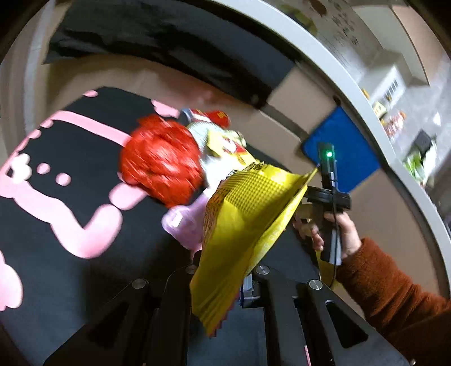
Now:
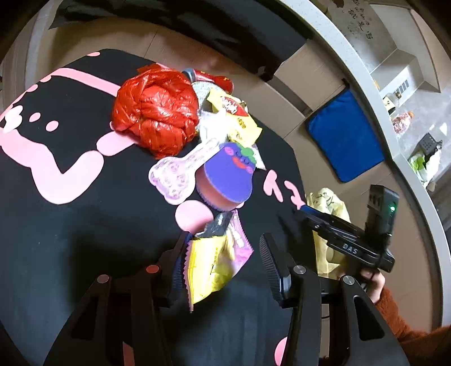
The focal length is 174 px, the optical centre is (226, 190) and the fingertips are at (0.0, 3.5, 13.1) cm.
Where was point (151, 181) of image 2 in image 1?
[167, 230]
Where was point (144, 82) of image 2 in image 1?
[148, 139]
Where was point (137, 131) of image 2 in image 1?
[147, 183]
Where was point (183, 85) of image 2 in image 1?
[184, 136]
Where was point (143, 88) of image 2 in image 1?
[148, 144]
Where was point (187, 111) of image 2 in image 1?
[191, 162]
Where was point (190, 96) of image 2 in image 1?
[191, 145]
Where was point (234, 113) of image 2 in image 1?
[234, 152]
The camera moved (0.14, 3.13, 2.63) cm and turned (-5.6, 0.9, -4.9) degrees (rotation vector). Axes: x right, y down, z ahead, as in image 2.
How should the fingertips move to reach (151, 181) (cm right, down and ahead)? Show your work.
Match in image 1: (167, 230)
Lens distortion: too large to triangulate
Estimated depth: about 17.1 cm
Right of the camera: about -7.8 cm
Down from the camera: about -0.9 cm
Offset = (right, down, depth) - fingertips = (-7.8, -0.9, 17.1) - (0.0, 3.5, 13.1) = (-7.8, -4.4, 4.0) cm
Would the fingertips close on that exact spot? no
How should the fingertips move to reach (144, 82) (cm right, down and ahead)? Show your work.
Match in image 1: (148, 139)
Lens distortion: too large to triangulate
Estimated depth: about 14.4 cm
Right of the camera: about -8.7 cm
Down from the camera: about -11.5 cm
Offset = (right, down, depth) - fingertips = (-8.7, -11.5, 14.4) - (0.0, 3.5, 13.1) = (-8.7, -15.0, 1.3) cm
Would the fingertips close on that exact spot? no
